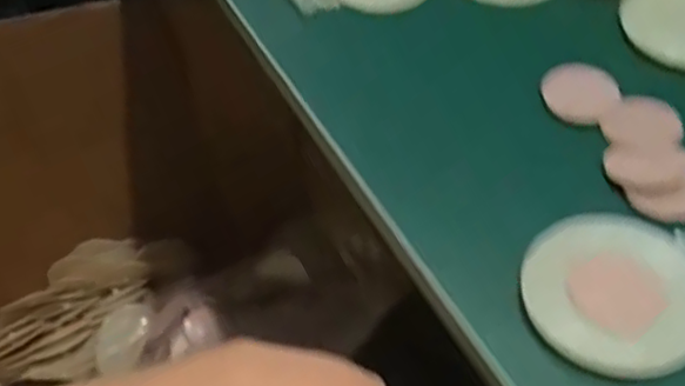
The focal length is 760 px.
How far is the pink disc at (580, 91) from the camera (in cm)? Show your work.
Endpoints: (540, 94), (621, 94)
Real span ≈ 4.9 cm
Span in the image = 621 - 540 = 81 px
Depth = focal length · real span / span in the image = 760 · 4.9 / 81 = 46.0 cm
